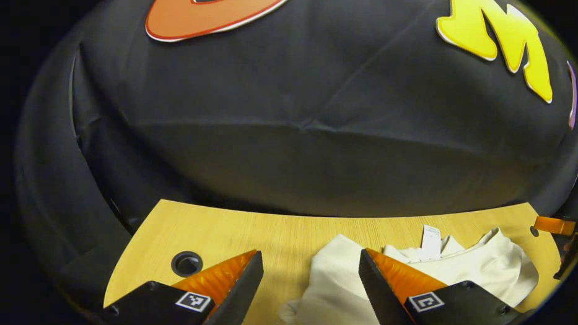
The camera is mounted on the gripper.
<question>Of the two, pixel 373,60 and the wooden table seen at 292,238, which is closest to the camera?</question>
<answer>pixel 373,60</answer>
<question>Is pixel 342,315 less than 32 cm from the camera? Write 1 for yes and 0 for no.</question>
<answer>1</answer>
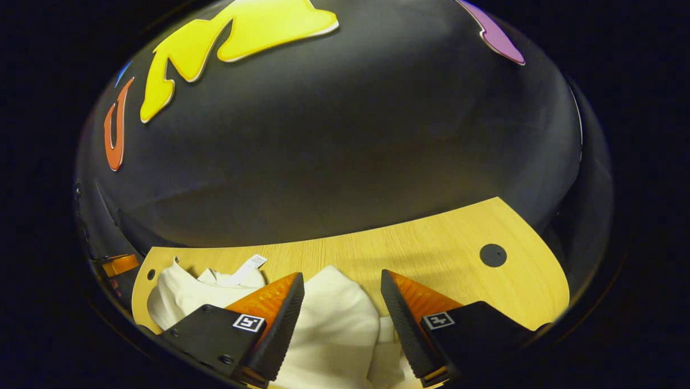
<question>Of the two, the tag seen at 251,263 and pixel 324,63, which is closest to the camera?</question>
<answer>pixel 324,63</answer>
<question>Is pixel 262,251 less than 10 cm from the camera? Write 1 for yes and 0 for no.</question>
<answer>0</answer>
